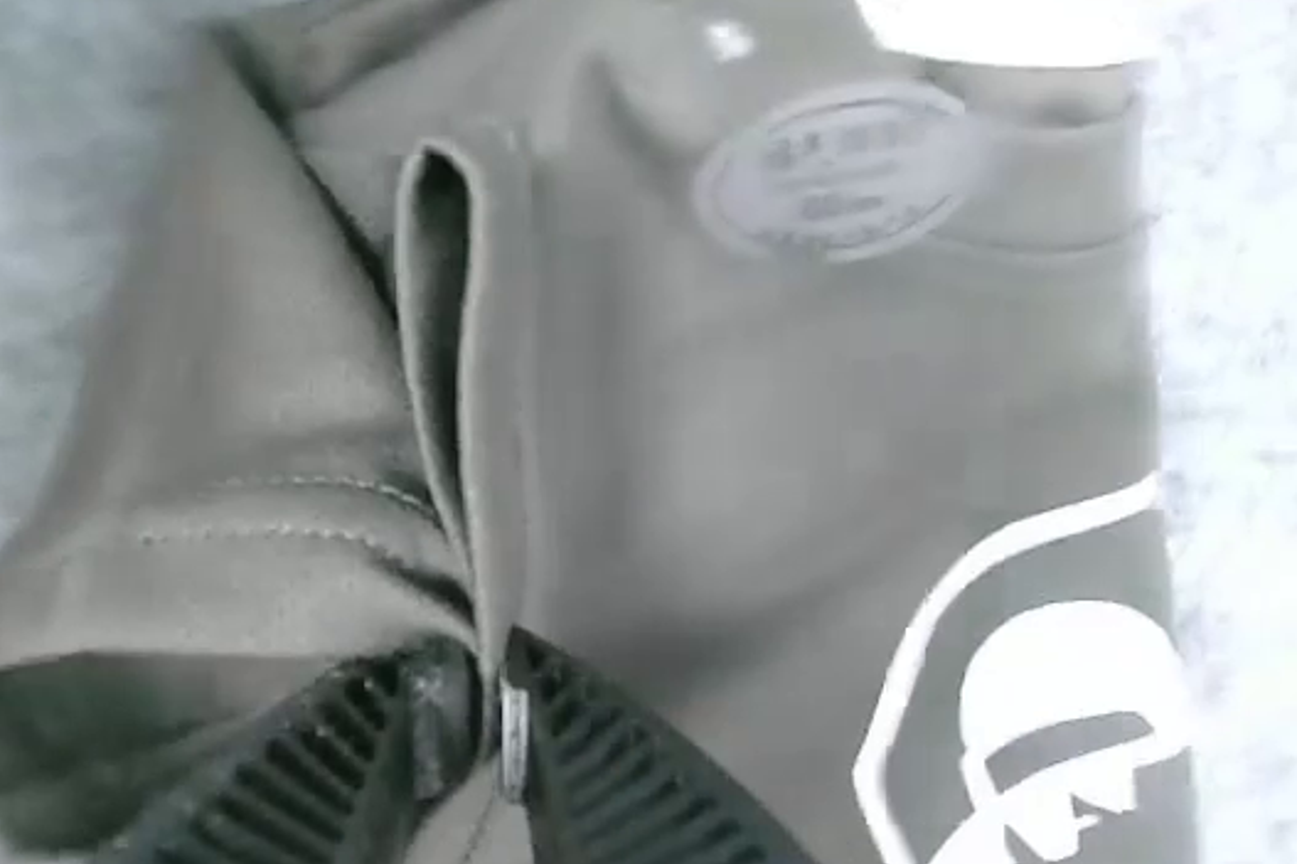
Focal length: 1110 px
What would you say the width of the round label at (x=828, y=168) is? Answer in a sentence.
That'd be about 1.0 inches.
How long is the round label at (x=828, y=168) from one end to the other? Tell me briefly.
close to 1.7 inches
